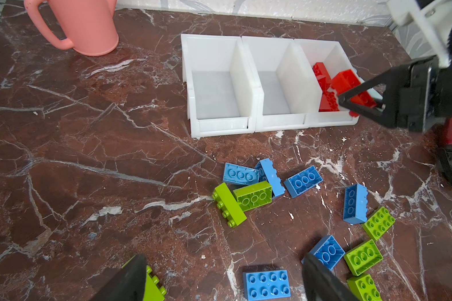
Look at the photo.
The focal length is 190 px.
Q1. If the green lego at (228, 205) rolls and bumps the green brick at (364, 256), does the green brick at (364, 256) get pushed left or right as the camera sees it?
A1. Right

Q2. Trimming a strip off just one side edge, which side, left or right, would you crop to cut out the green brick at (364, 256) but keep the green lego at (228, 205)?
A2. Right

